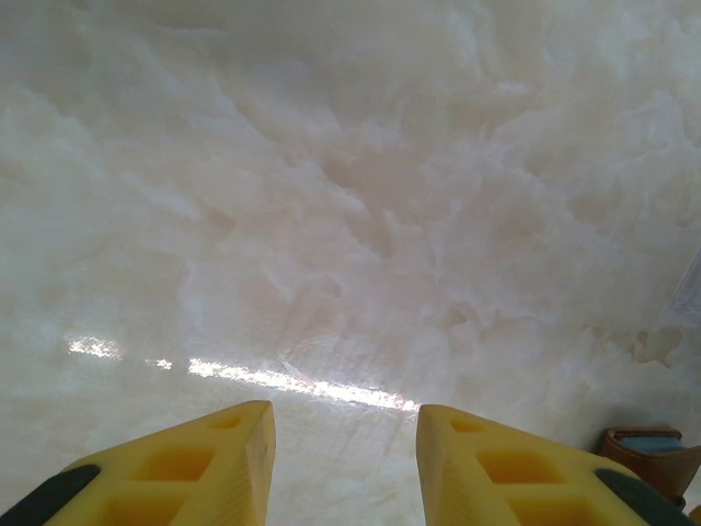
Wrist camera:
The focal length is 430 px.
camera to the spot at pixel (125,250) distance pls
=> In this image, the depth of the spot at pixel (125,250) is roughly 16.3cm.
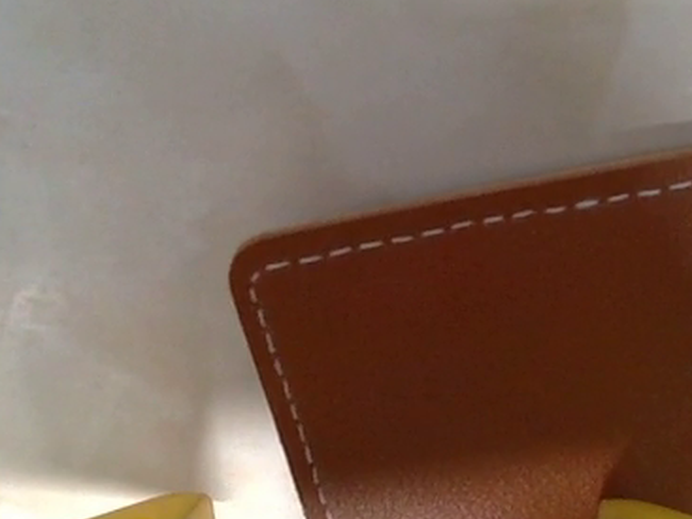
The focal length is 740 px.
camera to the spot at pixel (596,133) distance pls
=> In this image, the depth of the spot at pixel (596,133) is roughly 7.0cm.
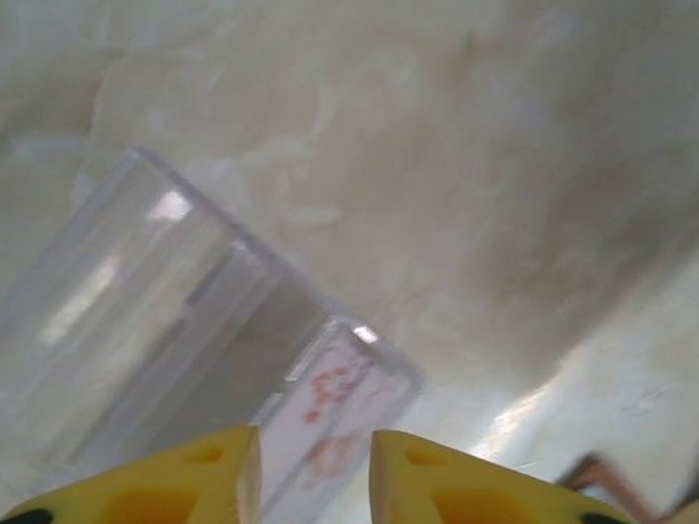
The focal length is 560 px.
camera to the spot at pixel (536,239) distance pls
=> In this image, the depth of the spot at pixel (536,239) is roughly 21.8cm.
